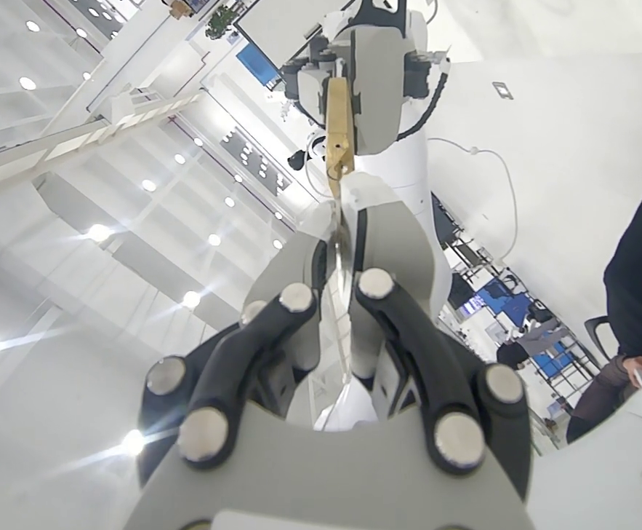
camera to the spot at (78,13) distance pls
(Unit: m) 4.80 meters
Estimate how far from the lens the spot at (3,65) is. (Unit: m) 3.53 meters
If I'm looking through this camera, how far away is the spot at (555,178) (m)? 2.12 meters
